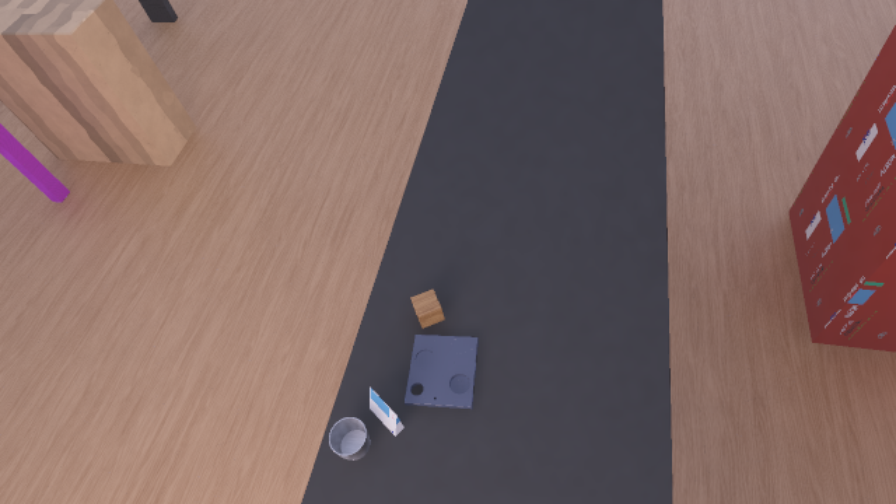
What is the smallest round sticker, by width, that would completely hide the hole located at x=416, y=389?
0.8 inches
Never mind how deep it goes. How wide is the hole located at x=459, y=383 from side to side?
1.3 inches
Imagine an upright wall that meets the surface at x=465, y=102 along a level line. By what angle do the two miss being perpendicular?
0°
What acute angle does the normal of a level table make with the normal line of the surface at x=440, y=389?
1°
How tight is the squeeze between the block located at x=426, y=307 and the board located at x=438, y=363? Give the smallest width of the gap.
0.6 inches
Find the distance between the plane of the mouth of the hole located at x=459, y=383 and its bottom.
0.3 inches
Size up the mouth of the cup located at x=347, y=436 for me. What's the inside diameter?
2.0 inches
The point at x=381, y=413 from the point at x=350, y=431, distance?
2.2 inches
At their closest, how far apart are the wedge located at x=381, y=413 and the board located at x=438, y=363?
1.0 inches
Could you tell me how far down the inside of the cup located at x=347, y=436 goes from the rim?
1.6 inches
